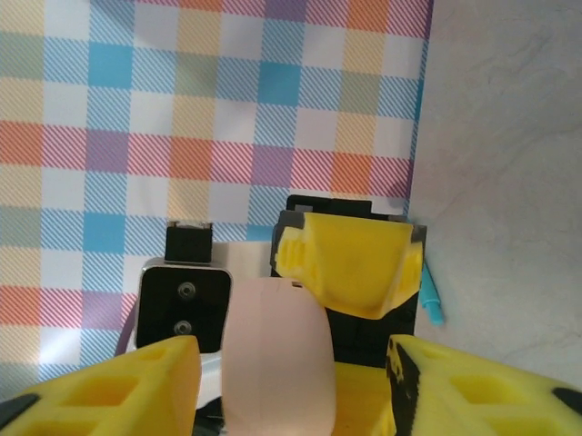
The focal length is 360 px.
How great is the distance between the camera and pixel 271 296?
0.094 m

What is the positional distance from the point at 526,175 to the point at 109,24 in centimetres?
79.6

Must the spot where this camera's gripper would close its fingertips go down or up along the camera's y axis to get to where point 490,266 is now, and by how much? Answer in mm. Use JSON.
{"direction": "down", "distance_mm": 29}

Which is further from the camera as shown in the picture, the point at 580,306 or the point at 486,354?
the point at 486,354

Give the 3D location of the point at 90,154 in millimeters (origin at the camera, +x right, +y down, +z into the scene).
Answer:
(-414, -136, 748)

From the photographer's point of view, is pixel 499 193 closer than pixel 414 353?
No

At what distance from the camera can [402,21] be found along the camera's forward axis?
0.768 m

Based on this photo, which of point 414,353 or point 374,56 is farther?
point 374,56

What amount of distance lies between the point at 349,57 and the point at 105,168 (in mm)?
574

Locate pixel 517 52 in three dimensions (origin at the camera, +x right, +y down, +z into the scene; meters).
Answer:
(0.299, -0.216, 0.457)

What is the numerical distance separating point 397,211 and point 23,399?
807mm

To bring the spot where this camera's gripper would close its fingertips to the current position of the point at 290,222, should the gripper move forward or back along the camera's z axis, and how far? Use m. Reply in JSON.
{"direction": "forward", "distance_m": 0.043}

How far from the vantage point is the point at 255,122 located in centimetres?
76.5

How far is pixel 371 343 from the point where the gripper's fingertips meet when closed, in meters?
0.080

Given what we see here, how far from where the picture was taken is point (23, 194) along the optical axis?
74.9cm

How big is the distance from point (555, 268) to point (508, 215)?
0.310ft

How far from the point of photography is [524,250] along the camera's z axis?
42.0cm

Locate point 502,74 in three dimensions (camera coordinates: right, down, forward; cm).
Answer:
(29.6, -19.8, 48.5)

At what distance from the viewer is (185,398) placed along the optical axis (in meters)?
0.084

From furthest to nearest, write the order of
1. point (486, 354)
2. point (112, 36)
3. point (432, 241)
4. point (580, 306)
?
point (112, 36)
point (432, 241)
point (486, 354)
point (580, 306)

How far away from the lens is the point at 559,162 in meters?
0.379

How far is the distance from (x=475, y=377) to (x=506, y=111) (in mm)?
506

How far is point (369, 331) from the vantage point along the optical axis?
16.2 cm

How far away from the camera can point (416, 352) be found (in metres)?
0.078

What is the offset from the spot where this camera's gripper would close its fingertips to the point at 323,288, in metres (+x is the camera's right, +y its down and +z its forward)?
(0.009, -0.016, 0.005)

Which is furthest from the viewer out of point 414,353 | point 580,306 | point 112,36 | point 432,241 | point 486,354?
point 112,36

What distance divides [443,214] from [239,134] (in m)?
0.436
